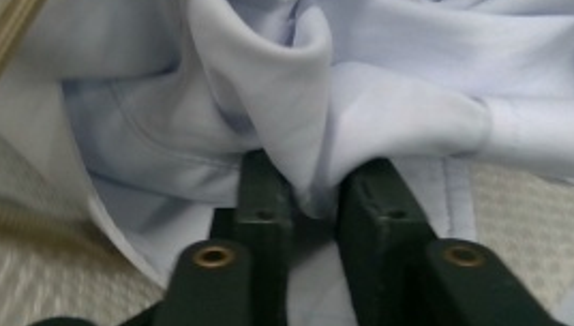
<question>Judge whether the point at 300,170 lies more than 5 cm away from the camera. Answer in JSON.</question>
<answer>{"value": true}</answer>
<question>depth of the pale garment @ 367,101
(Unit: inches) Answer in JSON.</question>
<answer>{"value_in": 4.2}</answer>
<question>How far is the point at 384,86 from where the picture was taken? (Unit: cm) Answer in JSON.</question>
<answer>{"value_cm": 11.0}</answer>
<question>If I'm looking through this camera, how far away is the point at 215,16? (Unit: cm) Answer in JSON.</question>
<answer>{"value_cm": 8.4}</answer>
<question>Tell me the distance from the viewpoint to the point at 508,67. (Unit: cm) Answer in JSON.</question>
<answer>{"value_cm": 12.1}</answer>
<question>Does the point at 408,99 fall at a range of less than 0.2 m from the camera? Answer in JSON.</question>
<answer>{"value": true}</answer>
